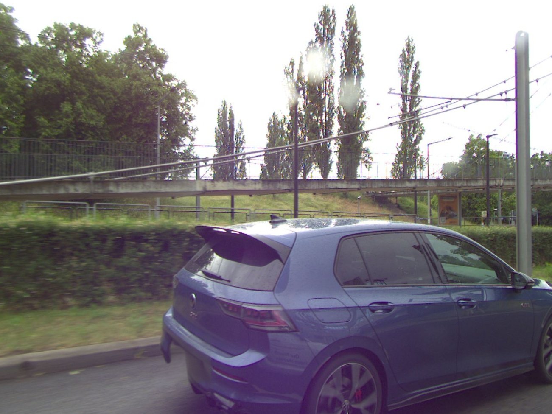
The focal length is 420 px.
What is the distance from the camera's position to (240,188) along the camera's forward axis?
17.2 metres

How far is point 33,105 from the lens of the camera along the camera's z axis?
31.8 meters

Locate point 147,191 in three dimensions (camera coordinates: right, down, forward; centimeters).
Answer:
(-476, -57, 1517)

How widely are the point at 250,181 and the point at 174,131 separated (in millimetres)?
22455

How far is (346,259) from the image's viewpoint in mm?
2762

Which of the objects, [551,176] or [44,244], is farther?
[551,176]

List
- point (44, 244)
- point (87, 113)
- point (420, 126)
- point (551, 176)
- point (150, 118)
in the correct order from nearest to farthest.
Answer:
point (44, 244) → point (551, 176) → point (87, 113) → point (150, 118) → point (420, 126)

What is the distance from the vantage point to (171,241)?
2.29m

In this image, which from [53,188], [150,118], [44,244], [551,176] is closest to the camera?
[44,244]

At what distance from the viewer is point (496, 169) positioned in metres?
25.5

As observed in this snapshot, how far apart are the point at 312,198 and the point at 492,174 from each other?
33.1 m

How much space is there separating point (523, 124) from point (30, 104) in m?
34.0

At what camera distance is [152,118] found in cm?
3587

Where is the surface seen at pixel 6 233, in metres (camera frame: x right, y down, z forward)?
(-3.58, 0.34, 5.34)

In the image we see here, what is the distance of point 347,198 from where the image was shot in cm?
6252

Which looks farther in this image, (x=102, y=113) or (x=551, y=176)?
(x=102, y=113)

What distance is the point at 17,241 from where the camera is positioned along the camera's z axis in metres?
5.45

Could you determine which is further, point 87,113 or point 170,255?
point 87,113

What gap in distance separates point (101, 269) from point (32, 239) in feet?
3.42

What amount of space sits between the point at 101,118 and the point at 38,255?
3006 centimetres

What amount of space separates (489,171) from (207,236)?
86.3 feet

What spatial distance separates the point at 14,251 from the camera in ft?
17.8

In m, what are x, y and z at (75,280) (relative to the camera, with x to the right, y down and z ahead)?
(-2.96, 1.03, 5.97)
